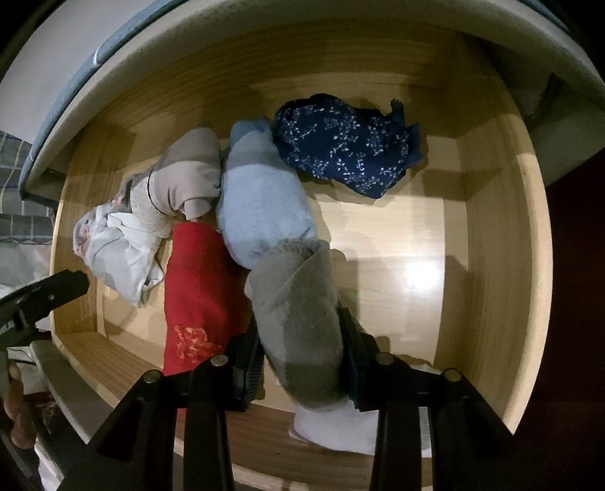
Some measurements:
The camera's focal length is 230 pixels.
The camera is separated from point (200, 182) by 5.2in.
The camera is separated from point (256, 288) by 3.9in.
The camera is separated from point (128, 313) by 7.7in.
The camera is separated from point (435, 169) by 5.7in.
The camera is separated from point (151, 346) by 7.3in.
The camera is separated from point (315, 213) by 6.3in.
